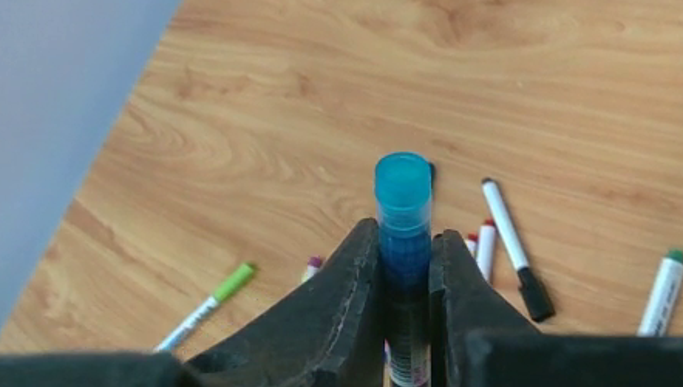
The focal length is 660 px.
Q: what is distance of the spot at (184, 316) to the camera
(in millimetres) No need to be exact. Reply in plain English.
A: The camera sees the spot at (184, 316) at a depth of 602 mm.
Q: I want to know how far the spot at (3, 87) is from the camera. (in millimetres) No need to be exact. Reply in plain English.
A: Along the camera's viewing axis, the spot at (3, 87) is 792 mm out.
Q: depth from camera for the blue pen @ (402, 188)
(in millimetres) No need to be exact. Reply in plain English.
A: Measured from the camera, the blue pen @ (402, 188) is 118 mm away.
